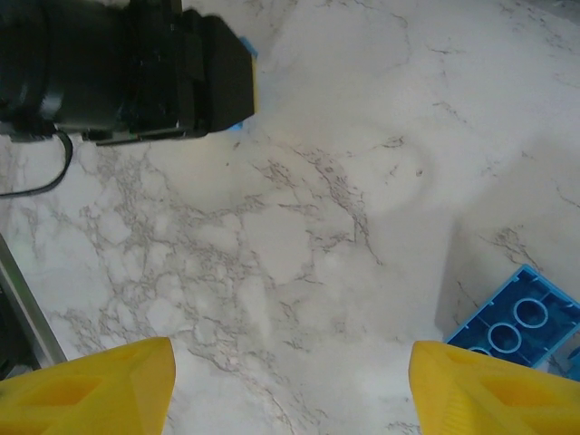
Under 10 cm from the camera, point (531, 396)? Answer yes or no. Yes
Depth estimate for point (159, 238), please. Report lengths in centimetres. 27.4
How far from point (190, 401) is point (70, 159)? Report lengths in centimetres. 25.0
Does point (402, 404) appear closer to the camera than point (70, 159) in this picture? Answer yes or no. Yes
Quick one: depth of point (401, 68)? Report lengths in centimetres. 24.1
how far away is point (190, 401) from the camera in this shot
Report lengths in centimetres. 22.7
